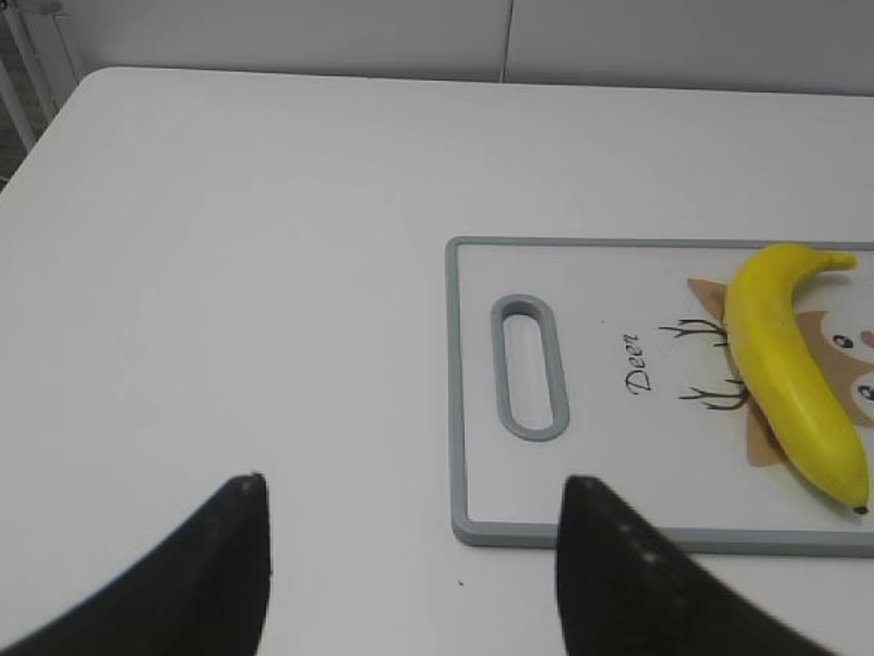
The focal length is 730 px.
Prompt: The plastic banana at <800, 375> should sit in the middle of the final image. Trimming is not allowed, only adding canvas: which side, right or left?
Response: right

Prompt: Coming at the plastic banana at <800, 375> from the side nearest the gripper: is that from the left or right in the image?
Response: left

